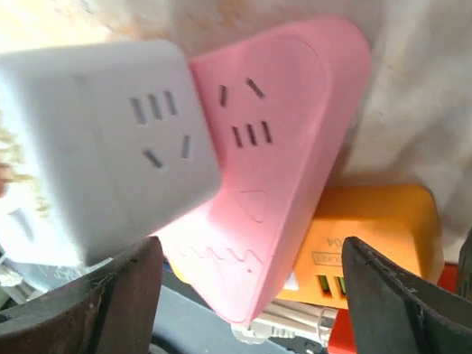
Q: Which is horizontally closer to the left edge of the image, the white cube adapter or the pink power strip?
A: the white cube adapter
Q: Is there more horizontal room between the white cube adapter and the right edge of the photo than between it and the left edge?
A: yes
